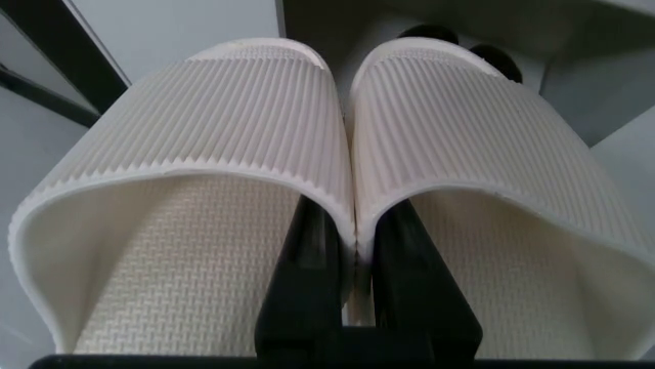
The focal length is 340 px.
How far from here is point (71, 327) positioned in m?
0.143

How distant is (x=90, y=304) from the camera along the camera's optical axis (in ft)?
0.495

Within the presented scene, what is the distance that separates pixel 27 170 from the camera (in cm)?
96.0

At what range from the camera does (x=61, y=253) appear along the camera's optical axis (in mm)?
139

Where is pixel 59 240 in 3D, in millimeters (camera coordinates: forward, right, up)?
(136, -108, -23)

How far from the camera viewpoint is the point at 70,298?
14.5cm

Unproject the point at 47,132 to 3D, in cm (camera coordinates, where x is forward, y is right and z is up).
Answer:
(99.5, -82.9, 15.1)

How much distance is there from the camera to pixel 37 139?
38.86 inches

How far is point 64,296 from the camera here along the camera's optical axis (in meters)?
0.142

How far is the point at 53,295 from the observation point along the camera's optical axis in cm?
13.8

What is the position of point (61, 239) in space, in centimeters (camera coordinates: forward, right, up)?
(13.7, -10.8, -2.3)

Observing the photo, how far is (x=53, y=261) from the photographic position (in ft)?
0.449
